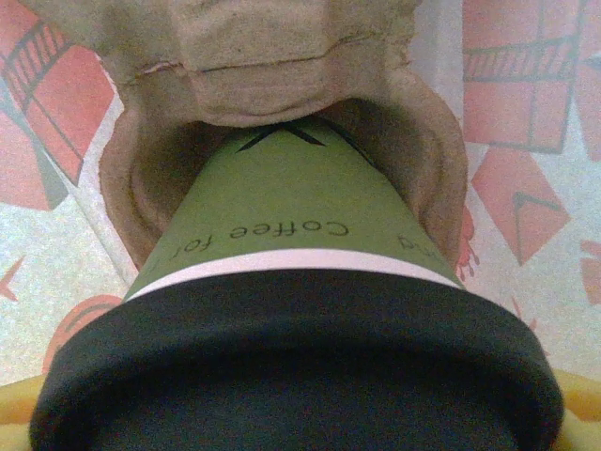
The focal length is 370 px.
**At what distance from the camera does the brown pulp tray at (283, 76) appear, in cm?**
It's about 9.4 centimetres away.

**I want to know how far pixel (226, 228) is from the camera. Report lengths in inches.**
It's 2.6 inches away.

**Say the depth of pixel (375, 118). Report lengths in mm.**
Looks like 116 millimetres.

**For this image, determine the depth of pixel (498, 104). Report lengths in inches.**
Close to 5.2 inches.

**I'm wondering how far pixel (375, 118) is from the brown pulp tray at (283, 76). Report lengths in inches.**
That's roughly 1.4 inches.

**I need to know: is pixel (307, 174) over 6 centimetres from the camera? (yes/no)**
yes

